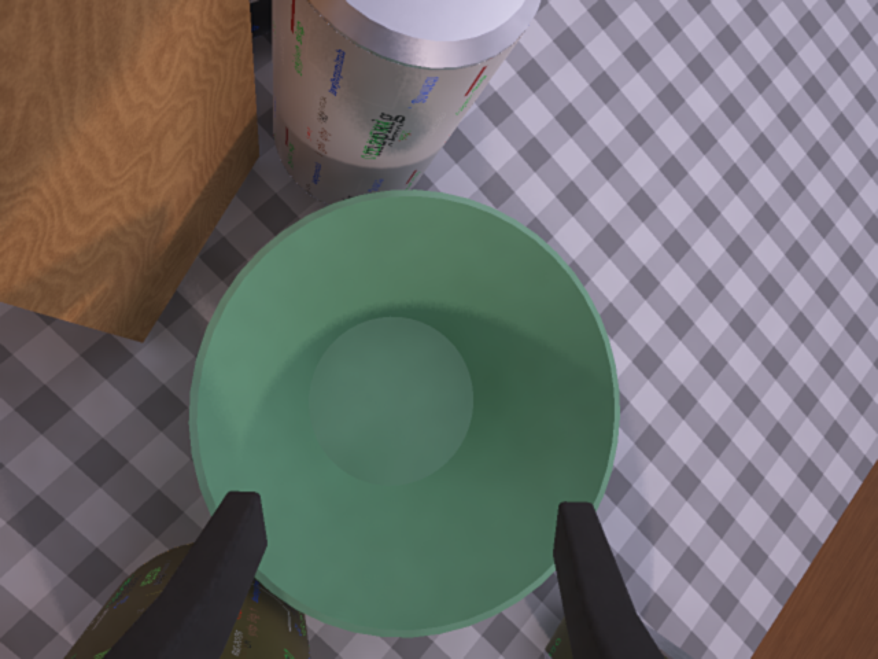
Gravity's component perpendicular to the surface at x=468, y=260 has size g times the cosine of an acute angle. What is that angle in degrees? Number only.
57

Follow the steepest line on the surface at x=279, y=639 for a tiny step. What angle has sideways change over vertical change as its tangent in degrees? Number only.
0

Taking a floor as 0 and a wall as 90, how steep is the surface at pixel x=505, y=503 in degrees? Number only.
56

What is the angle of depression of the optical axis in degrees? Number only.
73

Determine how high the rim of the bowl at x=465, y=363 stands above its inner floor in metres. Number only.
0.054

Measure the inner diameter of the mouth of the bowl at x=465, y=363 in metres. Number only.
0.139

